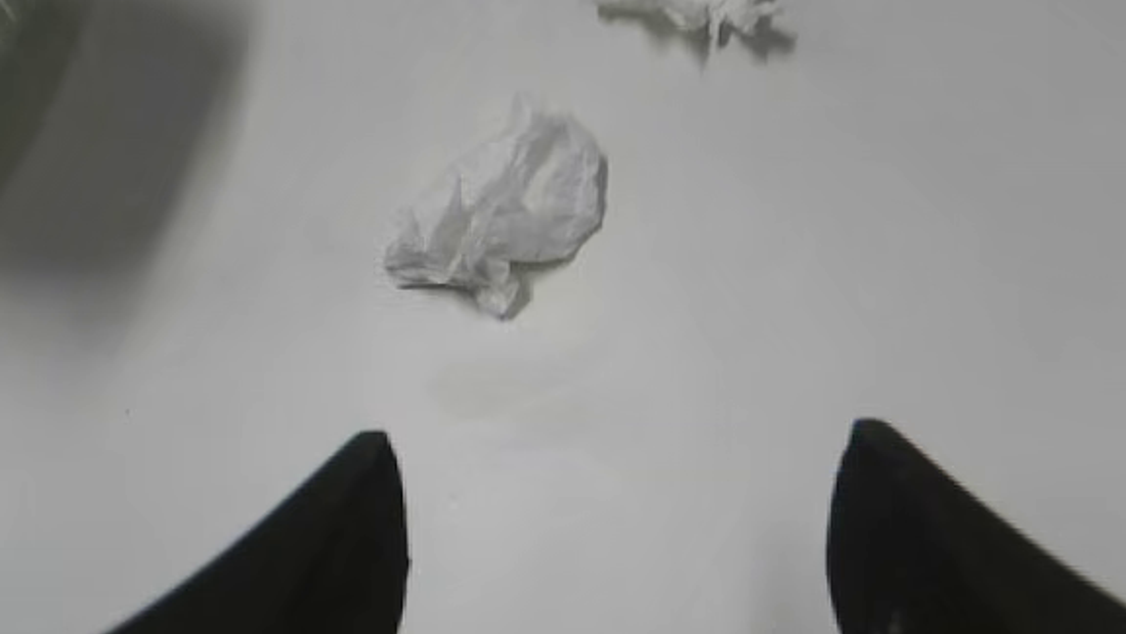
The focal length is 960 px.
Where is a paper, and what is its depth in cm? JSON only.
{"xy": [519, 202], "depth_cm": 28.4}
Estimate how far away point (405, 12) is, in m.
0.334
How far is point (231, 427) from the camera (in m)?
0.302
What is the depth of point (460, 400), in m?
0.295
